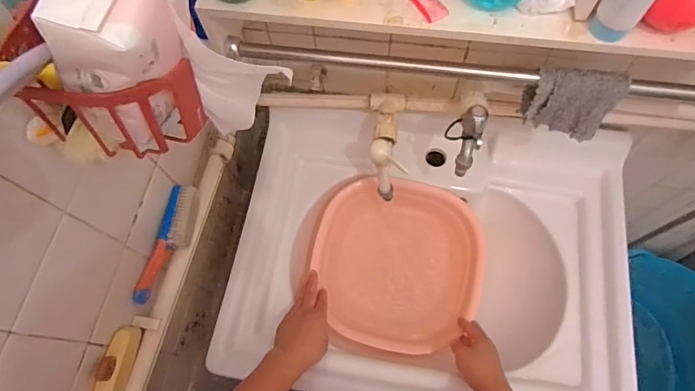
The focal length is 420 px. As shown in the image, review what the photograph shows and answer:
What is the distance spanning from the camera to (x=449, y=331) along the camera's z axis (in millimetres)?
690

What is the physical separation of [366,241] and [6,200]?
560 millimetres

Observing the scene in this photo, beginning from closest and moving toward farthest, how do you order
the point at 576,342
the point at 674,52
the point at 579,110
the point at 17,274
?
the point at 17,274, the point at 674,52, the point at 579,110, the point at 576,342

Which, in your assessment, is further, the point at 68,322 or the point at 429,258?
the point at 429,258

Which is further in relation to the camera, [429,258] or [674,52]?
[429,258]

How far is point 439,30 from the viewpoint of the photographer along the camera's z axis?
17.44 inches

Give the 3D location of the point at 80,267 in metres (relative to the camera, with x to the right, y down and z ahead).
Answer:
(-0.272, 0.073, 0.432)

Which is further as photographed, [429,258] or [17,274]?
[429,258]

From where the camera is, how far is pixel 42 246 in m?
0.379

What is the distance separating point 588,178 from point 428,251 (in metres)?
0.300

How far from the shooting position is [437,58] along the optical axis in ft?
2.029

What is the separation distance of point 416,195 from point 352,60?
262 mm

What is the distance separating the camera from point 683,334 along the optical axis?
1.187 meters

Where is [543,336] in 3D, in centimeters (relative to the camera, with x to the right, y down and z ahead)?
(33.0, 23.8, 71.7)

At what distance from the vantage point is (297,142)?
30.14 inches

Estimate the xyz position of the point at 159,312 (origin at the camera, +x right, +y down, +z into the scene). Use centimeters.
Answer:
(-24.2, 15.0, 54.8)

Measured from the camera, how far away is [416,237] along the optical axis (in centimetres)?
78.9

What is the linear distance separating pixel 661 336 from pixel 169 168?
141.2cm

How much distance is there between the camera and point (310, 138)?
76.9 centimetres

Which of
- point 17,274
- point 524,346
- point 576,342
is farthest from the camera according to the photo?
point 524,346

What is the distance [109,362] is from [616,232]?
2.400ft

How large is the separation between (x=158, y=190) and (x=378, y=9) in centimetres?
35.4

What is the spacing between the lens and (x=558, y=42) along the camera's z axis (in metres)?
0.430
